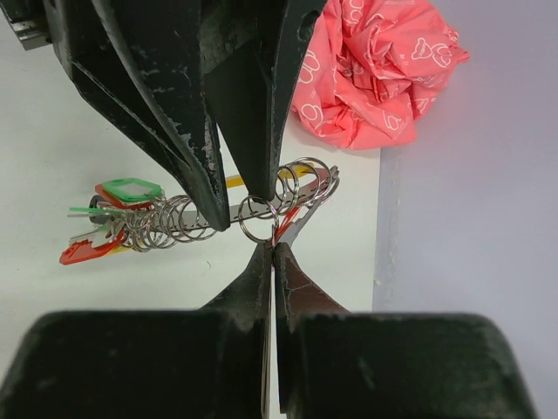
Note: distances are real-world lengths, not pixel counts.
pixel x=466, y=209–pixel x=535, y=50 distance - 25.9 cm
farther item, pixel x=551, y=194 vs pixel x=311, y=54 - Pixel x=551, y=194
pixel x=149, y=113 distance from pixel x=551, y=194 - 58.5 cm
